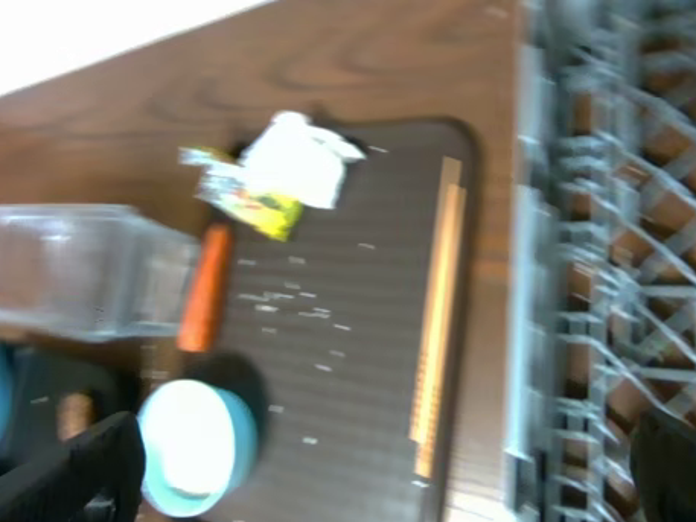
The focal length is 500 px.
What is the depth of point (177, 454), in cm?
48.9
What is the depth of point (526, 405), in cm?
28.3
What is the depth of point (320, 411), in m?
0.448
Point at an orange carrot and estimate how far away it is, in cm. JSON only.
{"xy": [204, 302], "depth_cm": 50.6}
